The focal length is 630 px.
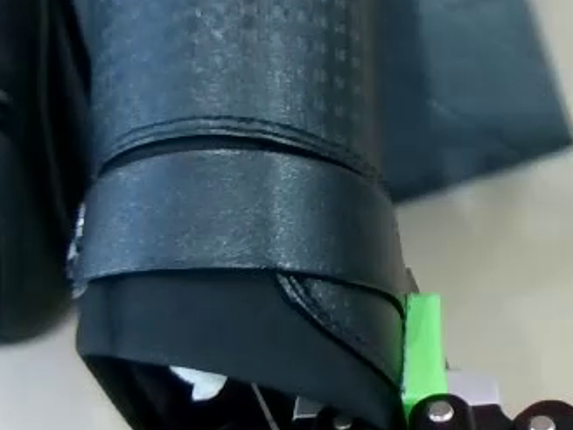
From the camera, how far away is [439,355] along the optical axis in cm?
12.2

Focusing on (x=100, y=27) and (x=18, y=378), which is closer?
(x=100, y=27)

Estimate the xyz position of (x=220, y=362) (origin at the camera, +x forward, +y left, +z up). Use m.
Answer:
(0.102, 0.011, -0.024)

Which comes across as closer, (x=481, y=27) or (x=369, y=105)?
(x=369, y=105)

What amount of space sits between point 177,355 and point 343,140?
50 millimetres

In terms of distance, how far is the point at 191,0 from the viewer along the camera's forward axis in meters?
0.12

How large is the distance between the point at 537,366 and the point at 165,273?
280 millimetres

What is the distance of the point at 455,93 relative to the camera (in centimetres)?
27.4

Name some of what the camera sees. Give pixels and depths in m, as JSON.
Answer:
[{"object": "black textured leather shoe", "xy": [226, 46], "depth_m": 0.114}]

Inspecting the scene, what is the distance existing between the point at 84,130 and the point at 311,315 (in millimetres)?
251

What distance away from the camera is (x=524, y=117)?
268mm

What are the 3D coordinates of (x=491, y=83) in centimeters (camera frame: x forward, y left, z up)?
(26.9, -9.1, 5.9)

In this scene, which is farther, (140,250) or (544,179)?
(544,179)

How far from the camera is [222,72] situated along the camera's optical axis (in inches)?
4.45

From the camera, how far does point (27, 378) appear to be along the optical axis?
438 mm

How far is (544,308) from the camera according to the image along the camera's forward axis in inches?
12.77

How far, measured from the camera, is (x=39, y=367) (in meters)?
0.43
